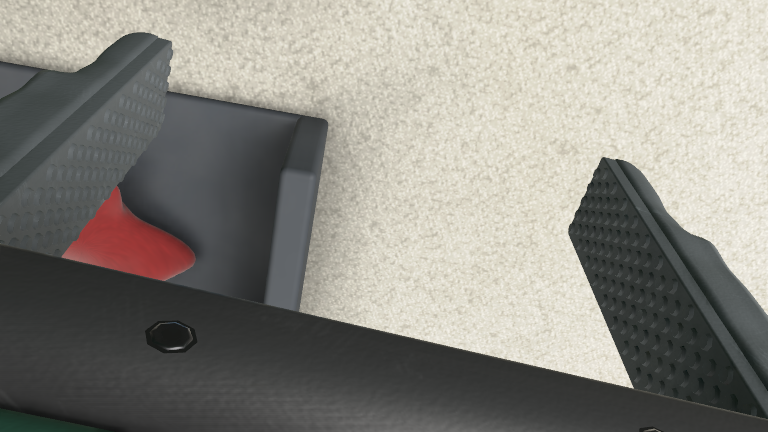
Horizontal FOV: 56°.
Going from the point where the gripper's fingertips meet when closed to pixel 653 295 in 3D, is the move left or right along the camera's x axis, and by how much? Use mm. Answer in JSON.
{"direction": "right", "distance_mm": 54}

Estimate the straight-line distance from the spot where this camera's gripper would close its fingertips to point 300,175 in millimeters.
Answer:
203

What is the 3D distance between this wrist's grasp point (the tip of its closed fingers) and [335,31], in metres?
0.263

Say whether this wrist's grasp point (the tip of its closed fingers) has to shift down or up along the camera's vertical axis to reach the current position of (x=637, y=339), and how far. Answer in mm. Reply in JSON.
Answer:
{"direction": "down", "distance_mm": 44}

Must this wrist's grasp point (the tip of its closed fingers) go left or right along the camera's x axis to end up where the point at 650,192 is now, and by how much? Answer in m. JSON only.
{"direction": "right", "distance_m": 0.064}

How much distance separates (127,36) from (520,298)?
40.2 centimetres

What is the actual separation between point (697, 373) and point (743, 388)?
0.013 m

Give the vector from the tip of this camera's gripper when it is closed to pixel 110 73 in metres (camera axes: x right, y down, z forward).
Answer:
(-0.055, -0.010, -0.041)

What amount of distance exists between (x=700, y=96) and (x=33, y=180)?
0.427 metres

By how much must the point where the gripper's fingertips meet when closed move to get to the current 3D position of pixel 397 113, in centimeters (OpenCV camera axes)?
(0.9, -4.6, 26.9)

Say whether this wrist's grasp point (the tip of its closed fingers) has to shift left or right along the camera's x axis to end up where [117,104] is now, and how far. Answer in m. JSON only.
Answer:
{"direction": "left", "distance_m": 0.052}

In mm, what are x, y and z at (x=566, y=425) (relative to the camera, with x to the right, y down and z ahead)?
(18, 21, 72)

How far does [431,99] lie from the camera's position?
449mm

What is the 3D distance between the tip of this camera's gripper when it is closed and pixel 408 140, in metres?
0.280

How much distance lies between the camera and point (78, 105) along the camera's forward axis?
0.421 feet

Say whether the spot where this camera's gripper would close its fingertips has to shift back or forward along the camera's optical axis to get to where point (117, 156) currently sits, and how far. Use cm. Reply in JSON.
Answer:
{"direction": "back", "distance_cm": 3.8}

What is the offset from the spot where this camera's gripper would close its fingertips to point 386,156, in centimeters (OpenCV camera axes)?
(0.2, -2.0, 28.4)

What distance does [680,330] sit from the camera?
13.0 centimetres

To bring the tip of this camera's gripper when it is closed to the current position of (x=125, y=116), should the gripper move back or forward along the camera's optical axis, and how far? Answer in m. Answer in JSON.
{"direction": "back", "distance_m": 0.037}

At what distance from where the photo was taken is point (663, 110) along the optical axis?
0.451 m
